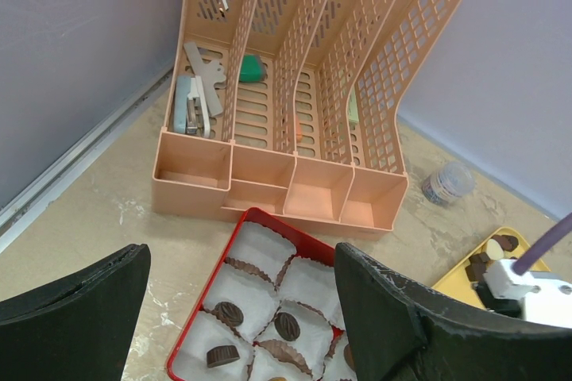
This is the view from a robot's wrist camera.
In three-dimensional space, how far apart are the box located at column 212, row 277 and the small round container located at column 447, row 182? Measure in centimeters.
About 40.6 centimeters.
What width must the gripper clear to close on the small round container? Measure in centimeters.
About 7.7 centimeters.
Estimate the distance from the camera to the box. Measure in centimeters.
About 36.9 centimeters.
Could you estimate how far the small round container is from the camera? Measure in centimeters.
About 54.1 centimeters.
